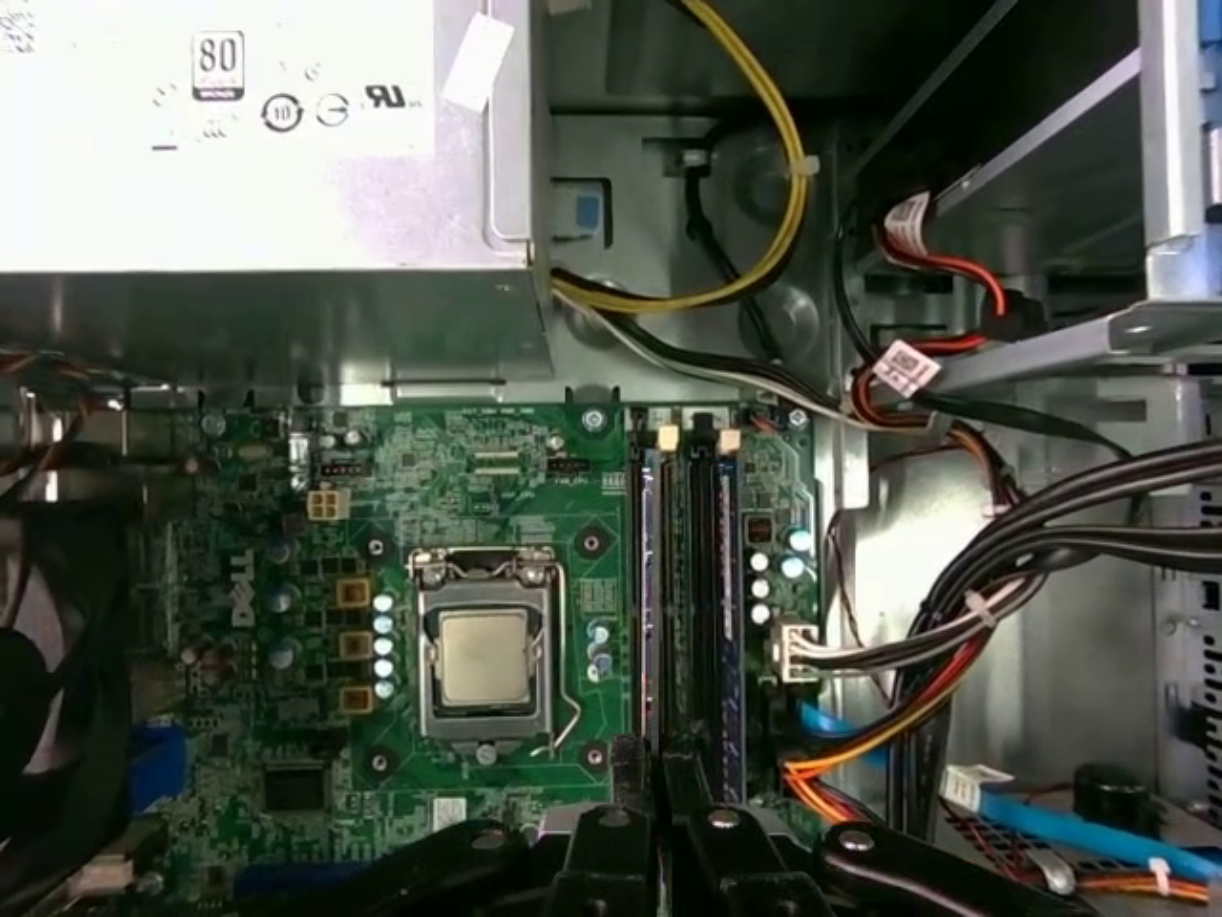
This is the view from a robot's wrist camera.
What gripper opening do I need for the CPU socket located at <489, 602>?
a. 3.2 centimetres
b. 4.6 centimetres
b. 4.6 centimetres
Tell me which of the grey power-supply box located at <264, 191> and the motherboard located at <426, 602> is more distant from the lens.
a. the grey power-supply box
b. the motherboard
b. the motherboard
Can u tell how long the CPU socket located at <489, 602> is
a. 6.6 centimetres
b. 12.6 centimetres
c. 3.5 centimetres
a. 6.6 centimetres
